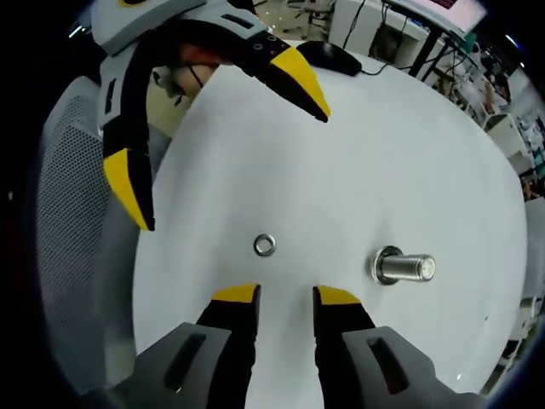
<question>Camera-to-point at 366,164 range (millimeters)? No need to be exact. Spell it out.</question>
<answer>one hundred seventy millimetres</answer>
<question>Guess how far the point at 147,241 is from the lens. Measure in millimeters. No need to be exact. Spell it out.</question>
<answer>one hundred fifty millimetres</answer>
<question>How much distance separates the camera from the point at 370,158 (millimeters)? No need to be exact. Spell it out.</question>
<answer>one hundred seventy-three millimetres</answer>
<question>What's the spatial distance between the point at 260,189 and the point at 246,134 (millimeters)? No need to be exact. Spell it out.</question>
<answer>sixty-six millimetres</answer>
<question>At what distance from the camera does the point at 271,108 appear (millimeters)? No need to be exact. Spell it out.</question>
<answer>one hundred eighty-eight millimetres</answer>
